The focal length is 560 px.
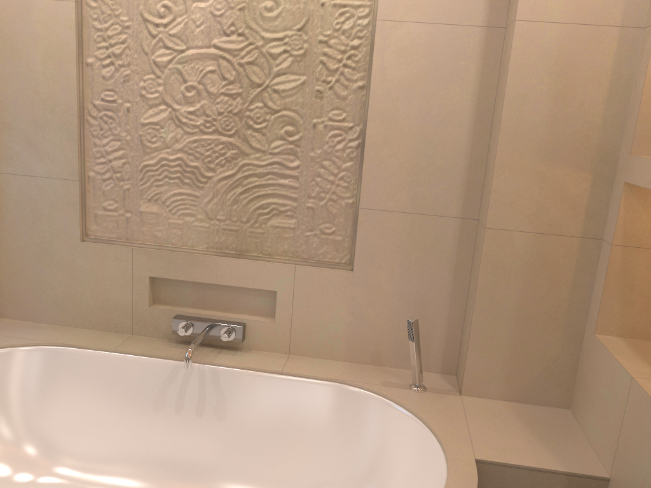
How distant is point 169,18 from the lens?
2000mm

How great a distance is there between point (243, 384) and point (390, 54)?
127 cm

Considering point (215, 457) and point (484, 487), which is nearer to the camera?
point (484, 487)

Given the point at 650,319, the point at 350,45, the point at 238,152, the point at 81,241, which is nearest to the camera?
the point at 650,319

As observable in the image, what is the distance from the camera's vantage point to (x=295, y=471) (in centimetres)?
199

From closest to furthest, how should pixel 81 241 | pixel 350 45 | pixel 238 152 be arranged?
pixel 350 45 → pixel 238 152 → pixel 81 241

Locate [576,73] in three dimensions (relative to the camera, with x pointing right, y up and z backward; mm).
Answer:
(759, 516, -1706)

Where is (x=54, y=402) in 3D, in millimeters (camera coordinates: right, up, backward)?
(-1007, -591, -2099)

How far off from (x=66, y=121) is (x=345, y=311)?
1.26 meters

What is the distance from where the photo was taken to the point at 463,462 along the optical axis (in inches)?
62.4

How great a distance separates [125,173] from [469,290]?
135cm

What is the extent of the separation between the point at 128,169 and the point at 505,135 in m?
1.36

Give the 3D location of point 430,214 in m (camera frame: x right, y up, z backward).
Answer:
(0.37, 0.10, -2.00)

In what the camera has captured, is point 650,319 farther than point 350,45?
No

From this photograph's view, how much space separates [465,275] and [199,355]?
1027 mm

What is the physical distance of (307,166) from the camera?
2.05m

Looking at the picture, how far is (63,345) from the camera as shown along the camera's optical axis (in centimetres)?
213

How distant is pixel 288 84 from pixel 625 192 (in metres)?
1.15

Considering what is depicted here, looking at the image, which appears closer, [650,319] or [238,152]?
[650,319]

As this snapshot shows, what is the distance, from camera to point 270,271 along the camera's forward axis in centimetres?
212

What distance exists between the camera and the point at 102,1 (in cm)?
201

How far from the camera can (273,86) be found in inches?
78.8

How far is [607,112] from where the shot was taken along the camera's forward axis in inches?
67.6
